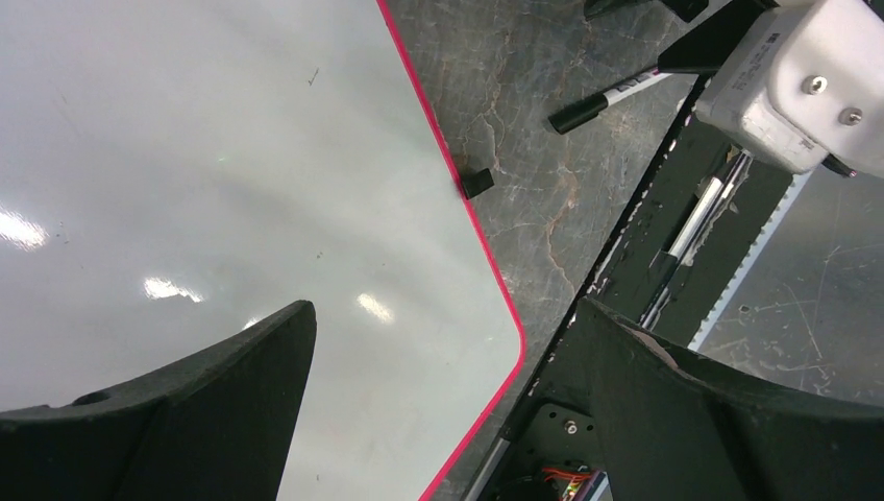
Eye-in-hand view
Aligning the TCP with the marker at (584, 110) requires a shift to the right.
The remaining forward travel before the fingers are even with the marker at (584, 110) is 20 centimetres.
